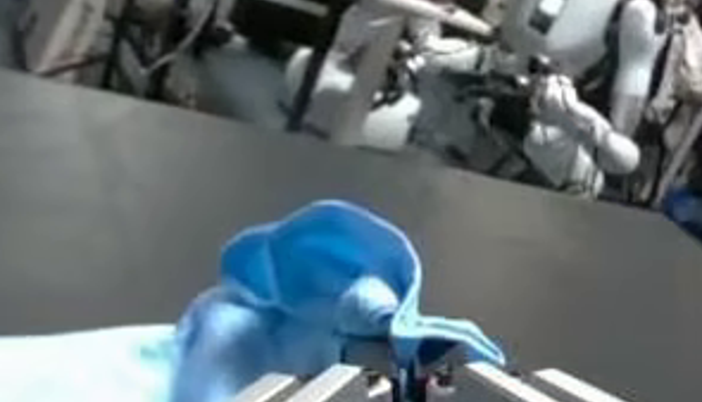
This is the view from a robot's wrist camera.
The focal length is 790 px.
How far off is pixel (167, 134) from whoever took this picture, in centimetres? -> 57 cm
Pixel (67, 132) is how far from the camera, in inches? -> 20 in
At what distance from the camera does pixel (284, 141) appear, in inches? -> 26 in
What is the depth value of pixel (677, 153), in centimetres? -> 375 cm
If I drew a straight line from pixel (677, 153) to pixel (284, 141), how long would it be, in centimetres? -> 351 cm
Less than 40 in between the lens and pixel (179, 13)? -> Nope
